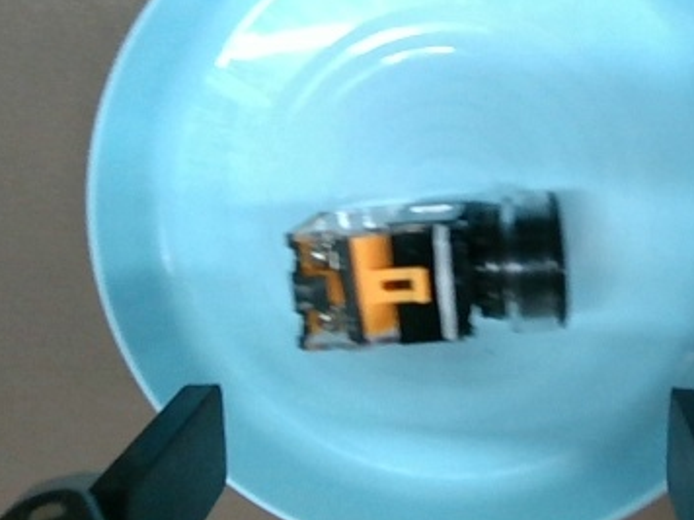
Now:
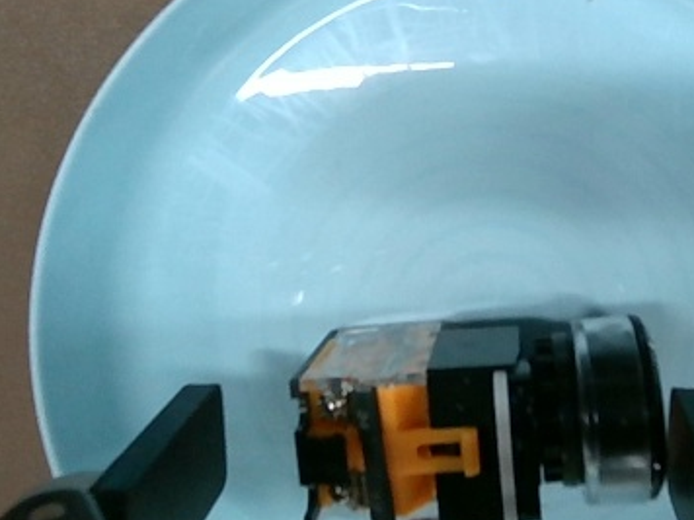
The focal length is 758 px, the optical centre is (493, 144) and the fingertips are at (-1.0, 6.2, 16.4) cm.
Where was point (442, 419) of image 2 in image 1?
[399, 261]
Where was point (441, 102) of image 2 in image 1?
[408, 36]
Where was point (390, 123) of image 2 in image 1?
[367, 52]
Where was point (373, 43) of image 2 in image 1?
out of view
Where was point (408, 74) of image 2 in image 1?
[380, 12]
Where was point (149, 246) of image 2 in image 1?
[176, 146]
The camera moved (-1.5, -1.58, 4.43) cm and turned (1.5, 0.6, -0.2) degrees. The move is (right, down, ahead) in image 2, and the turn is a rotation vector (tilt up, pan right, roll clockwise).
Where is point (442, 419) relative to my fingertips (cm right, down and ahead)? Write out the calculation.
Same point in image 1: (399, 261)
Lens distortion: small
Without the rotation = (399, 261) rotated by (-1.5, -0.6, 0.2) degrees = (390, 281)
Disparity in y = 281 − 419 = -138 px
Pixels from centre = 281 − 144 = 137 px
Depth = (focal length × move down − pixels from centre × move ahead) / disparity = (758 × (-1.58) − 137 × 4.43) / (-138) = (-1197.64 − 606.91) / (-138) = -1804.55 / (-138) = 13.1 cm
Right of the camera = (x − centre x) × depth / focal length = (442 − 493) × 13.1 / 758 = -0.9 cm
Down from the camera = (y − centre y) × depth / focal length = (419 − 144) × 13.1 / 758 = 4.8 cm
From the fingertips = (right, down, depth) − fingertips = (-0.9, 4.8, 13.1) − (-1.0, 6.2, 16.4) = (0.1, -1.4, -3.3) cm
Between the fingers? maybe
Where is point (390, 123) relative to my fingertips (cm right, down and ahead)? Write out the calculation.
Same point in image 1: (367, 52)
Lens distortion: small
Without the rotation = (367, 52) rotated by (-1.5, -0.6, 0.2) degrees = (359, 71)
Disparity in y = 71 − 123 = -52 px
Pixels from centre = 71 − 144 = -73 px
Depth = (focal length × move down − pixels from centre × move ahead) / disparity = (758 × (-1.58) − (-73) × 4.43) / (-52) = (-1197.64 − (-323.39)) / (-52) = -874.25 / (-52) = 16.8 cm
Right of the camera = (x − centre x) × depth / focal length = (390 − 493) × 16.8 / 758 = -2.3 cm
Down from the camera = (y − centre y) × depth / focal length = (123 − 144) × 16.8 / 758 = -0.5 cm
From the fingertips = (right, down, depth) − fingertips = (-2.3, -0.5, 16.8) − (-1.0, 6.2, 16.4) = (-1.3, -6.7, 0.4) cm
Between the fingers? no
